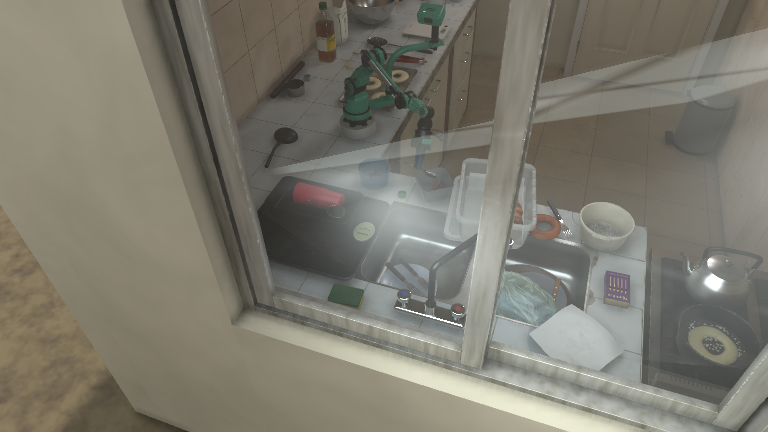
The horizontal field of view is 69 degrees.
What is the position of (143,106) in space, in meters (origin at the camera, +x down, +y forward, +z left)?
(-0.210, 1.080, 0.462)

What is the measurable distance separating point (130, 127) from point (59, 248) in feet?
2.239

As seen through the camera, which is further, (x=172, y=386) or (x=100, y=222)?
(x=172, y=386)

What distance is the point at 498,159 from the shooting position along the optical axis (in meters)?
0.964

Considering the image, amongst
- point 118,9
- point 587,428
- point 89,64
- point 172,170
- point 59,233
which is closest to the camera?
point 118,9

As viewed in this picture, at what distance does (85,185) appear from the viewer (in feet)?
4.388

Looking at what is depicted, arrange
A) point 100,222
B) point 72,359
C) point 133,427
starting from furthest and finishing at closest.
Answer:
point 72,359
point 133,427
point 100,222

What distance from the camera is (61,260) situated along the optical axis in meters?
1.652

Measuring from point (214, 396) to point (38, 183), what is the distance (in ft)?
3.032

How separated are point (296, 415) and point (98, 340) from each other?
2.521ft

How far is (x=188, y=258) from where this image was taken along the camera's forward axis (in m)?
1.393

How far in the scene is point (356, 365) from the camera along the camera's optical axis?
1.452 m

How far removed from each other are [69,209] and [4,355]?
1599mm

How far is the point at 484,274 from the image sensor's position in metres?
1.166

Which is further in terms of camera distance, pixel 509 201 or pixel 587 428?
pixel 587 428

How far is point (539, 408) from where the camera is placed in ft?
4.432

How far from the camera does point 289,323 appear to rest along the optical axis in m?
1.544

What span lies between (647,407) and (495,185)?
2.404ft

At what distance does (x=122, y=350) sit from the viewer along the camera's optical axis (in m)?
1.954

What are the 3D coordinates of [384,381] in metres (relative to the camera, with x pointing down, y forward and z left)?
(0.428, 1.456, -0.001)

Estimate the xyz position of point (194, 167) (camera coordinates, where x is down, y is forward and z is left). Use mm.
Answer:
(-105, 1220, 411)

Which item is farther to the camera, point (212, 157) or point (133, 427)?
point (133, 427)

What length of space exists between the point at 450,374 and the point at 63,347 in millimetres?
2030
